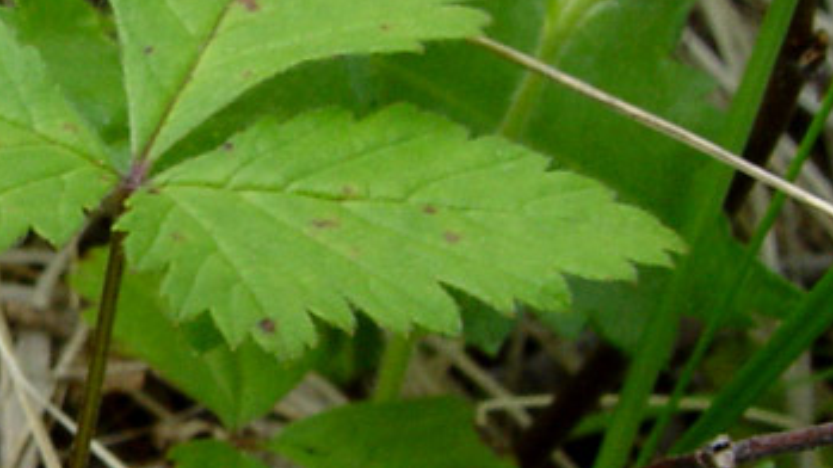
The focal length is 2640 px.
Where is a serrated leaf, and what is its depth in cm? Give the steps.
Pixel: (371, 228)
Edge pixels: (127, 232), (667, 232)
Span in the image = 667 − 127 = 540 px
Physical span ≈ 2.5 cm
Depth = focal length × physical span / span in the image = 2640 × 2.5 / 540 = 12.2 cm
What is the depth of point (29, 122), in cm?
12.8
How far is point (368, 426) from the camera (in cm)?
13.9
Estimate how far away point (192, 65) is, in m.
0.133
